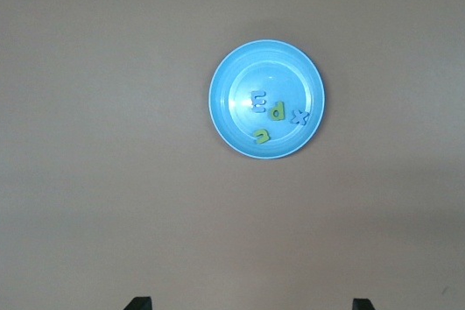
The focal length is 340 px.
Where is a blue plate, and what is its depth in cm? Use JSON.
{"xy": [267, 94], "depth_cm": 59.5}
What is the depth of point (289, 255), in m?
0.652
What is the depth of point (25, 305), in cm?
71.0
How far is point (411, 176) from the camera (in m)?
0.610
